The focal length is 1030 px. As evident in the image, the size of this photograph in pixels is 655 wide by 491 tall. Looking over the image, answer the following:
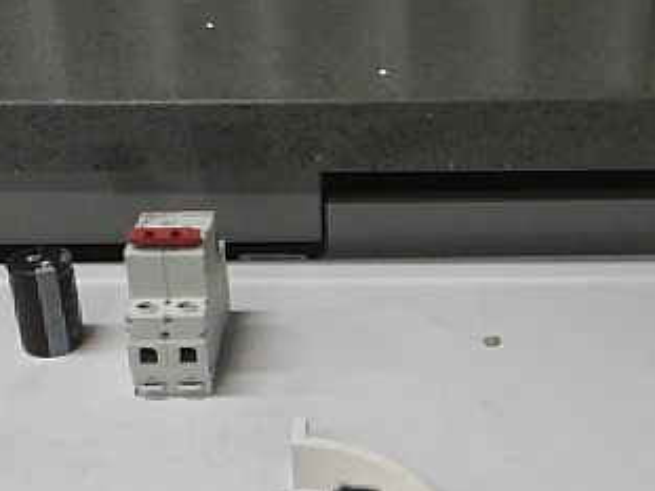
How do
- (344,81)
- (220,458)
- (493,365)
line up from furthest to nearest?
(344,81)
(493,365)
(220,458)

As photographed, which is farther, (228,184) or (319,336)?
(228,184)

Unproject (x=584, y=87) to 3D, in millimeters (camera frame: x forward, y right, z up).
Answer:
(541, 133, 81)

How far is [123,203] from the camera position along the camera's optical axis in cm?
57.5

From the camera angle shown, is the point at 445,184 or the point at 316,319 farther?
the point at 445,184

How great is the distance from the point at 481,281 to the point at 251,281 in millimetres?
124

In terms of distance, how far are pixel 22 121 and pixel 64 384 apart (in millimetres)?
149

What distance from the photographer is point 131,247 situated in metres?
0.450

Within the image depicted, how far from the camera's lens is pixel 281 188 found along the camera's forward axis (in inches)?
22.30

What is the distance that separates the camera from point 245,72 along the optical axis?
580 millimetres

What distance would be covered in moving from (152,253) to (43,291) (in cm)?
6.8

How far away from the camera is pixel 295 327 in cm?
51.8

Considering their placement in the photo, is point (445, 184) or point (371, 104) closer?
point (371, 104)

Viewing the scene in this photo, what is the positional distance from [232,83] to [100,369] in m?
0.174

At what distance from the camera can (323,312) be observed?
20.87 inches

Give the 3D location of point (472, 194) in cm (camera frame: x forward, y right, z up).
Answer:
(57.3, 8.0, 2.8)

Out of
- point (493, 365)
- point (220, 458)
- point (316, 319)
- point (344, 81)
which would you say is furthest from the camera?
point (344, 81)

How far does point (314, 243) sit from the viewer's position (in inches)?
23.06

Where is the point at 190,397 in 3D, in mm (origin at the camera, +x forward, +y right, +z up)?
(463, -61, -68)

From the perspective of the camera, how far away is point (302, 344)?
0.501 metres

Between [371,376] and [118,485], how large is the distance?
0.418 feet

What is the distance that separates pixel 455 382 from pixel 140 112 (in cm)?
21.4

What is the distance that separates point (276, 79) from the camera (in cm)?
57.0
